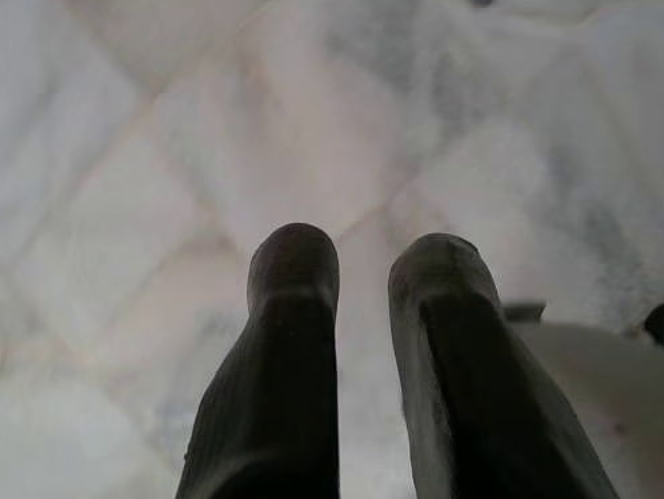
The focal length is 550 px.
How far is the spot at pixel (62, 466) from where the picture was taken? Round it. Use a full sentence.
The camera sees the spot at pixel (62, 466) at a depth of 69 cm.
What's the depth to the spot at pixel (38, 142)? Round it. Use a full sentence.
The depth of the spot at pixel (38, 142) is 66 cm.
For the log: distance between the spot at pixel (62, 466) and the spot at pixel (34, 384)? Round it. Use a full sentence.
From the spot at pixel (62, 466) to the spot at pixel (34, 384) it is 11 cm.
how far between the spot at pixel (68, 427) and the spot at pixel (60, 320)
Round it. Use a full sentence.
Measured point to point, the spot at pixel (68, 427) and the spot at pixel (60, 320) are 14 cm apart.
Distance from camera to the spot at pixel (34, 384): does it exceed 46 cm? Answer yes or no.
Yes.
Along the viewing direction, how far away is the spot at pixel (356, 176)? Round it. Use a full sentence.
From the lens, the spot at pixel (356, 176) is about 63 cm away.
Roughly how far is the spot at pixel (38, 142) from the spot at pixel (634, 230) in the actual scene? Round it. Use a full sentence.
distance from the spot at pixel (38, 142) to the spot at pixel (634, 230) is roughly 73 cm
